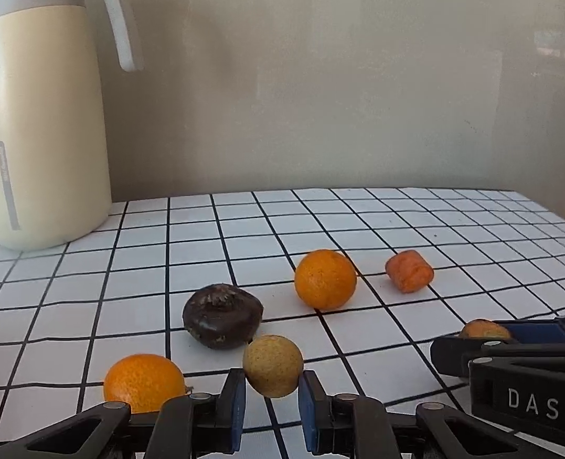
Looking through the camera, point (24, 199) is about 283 mm away.
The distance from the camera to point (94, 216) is 341 mm.
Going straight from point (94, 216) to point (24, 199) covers 74 mm.
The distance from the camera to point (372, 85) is 475 mm.
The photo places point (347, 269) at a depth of 243 mm.
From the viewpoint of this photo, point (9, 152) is 265 mm away.
